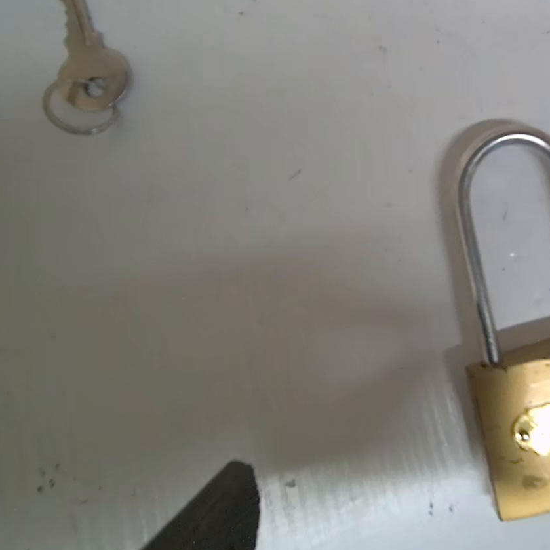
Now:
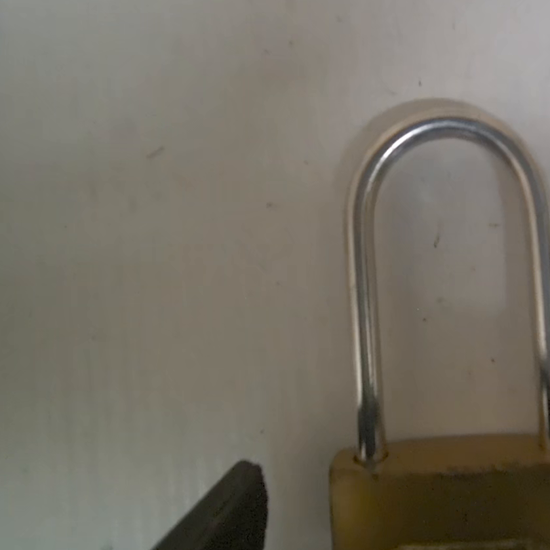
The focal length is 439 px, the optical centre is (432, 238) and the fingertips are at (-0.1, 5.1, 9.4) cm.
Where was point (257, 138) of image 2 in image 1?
[374, 158]
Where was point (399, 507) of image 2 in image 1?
[523, 385]
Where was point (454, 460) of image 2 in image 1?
[545, 352]
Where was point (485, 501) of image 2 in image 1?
out of view
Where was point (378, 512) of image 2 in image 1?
[510, 391]
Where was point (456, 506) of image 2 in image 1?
out of view
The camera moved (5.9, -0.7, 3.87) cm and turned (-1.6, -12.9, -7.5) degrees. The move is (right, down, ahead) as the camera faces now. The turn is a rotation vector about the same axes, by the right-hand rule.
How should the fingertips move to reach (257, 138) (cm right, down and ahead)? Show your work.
Match in image 1: (374, 158)
Lens distortion: small
Without the rotation = (374, 158) rotated by (1.6, 12.9, 7.5) degrees = (485, 145)
Disparity in x = 485 - 257 = 228 px
Pixels from centre = 485 - 432 = 53 px
Depth = (focal length * move right - pixels from centre * move ahead) / disparity = (439 * 5.9 - 53 * 3.87) / 228 = (2590.1 - 205.11) / 228 = 2384.99 / 228 = 10.5 cm
Right of the camera ≈ -4.2 cm
Down from the camera ≈ -2.2 cm
Offset = (right, down, depth) - fingertips = (-4.2, -2.2, 10.5) - (-0.1, 5.1, 9.4) = (-4.1, -7.3, 1.1) cm
Is that point where the fingertips would close? no
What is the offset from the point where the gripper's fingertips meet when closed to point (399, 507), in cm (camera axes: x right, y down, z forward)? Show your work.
Match in image 1: (523, 385)
Lens distortion: small
Without the rotation = (523, 385) rotated by (1.6, 12.9, 7.5) degrees = (610, 399)
Disparity in x = 610 - 399 = 211 px
Pixels from centre = 610 - 432 = 178 px
Depth = (focal length * move right - pixels from centre * move ahead) / disparity = (439 * 5.9 - 178 * 3.87) / 211 = (2590.1 - 688.86) / 211 = 1901.24 / 211 = 9.0 cm
Right of the camera ≈ -0.7 cm
Down from the camera ≈ 5.2 cm
Offset = (right, down, depth) - fingertips = (-0.7, 5.2, 9.0) - (-0.1, 5.1, 9.4) = (-0.6, 0.1, -0.4) cm
Is that point where the fingertips would close? yes
